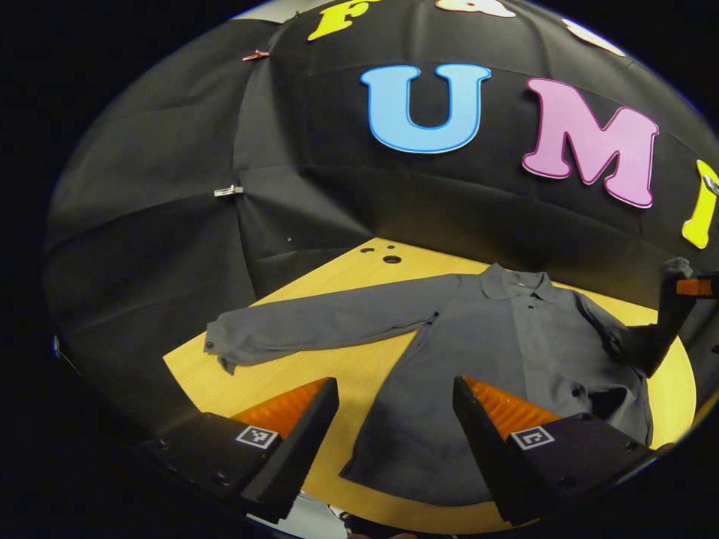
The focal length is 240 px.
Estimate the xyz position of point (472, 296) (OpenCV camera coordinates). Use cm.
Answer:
(24.6, 6.7, 48.1)

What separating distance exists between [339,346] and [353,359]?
0.127 ft

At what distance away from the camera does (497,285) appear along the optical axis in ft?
1.652

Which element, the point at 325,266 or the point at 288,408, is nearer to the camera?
the point at 288,408

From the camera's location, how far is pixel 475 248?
2.052ft

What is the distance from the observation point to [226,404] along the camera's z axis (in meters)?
0.254

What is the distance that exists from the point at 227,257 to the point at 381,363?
2.254 feet

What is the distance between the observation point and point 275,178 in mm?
748

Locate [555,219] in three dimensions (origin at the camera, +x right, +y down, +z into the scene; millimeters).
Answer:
(463, -143, 423)

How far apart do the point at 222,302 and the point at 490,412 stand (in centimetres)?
89.6

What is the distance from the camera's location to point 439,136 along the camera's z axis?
457 millimetres

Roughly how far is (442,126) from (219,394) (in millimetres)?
727

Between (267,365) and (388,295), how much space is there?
286mm

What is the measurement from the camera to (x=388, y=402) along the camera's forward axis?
25.8cm

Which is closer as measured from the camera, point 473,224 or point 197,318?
point 473,224

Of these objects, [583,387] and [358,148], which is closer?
[583,387]

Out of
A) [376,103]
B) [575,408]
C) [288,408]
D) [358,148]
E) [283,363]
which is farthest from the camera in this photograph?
[358,148]

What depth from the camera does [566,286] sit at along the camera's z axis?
49.7 cm

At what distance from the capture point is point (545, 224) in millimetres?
447

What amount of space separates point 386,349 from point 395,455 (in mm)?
201

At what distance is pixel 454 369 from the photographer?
0.294 m

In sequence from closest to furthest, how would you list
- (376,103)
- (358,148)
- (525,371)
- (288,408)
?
1. (288,408)
2. (525,371)
3. (376,103)
4. (358,148)

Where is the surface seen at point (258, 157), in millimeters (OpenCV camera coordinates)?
(-366, -432, 693)
